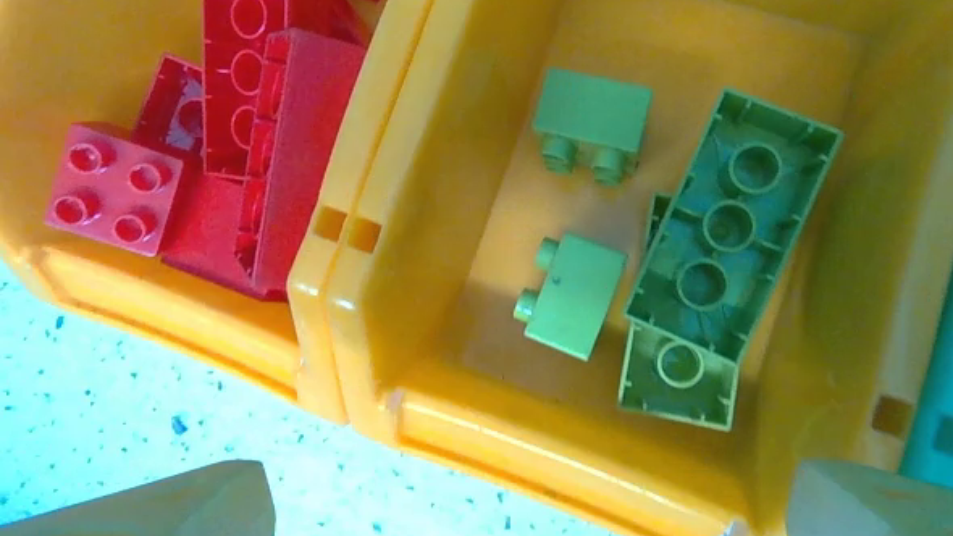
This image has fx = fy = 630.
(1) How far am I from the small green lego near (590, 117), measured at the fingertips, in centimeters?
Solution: About 11.6 centimetres straight-line.
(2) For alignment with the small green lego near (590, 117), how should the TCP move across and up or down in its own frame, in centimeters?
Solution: Go 1.8 centimetres to the right and 2.8 centimetres up.
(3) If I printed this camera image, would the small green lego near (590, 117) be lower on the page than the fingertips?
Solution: No.
